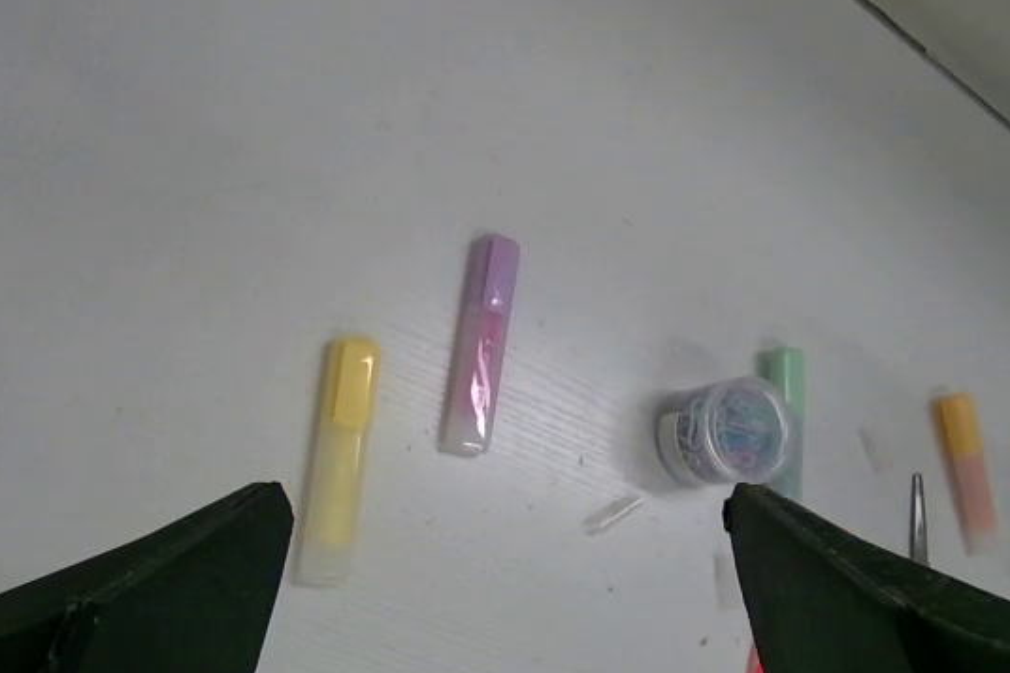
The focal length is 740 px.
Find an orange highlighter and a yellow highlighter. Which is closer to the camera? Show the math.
Orange highlighter: pixel (956, 408), depth ≈ 52.5 cm
Yellow highlighter: pixel (349, 387), depth ≈ 34.9 cm
Compare the depths: 34.9 < 52.5
Closer: yellow highlighter
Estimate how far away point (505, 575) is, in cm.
38.5
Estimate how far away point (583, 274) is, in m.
0.426
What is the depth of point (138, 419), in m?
0.322
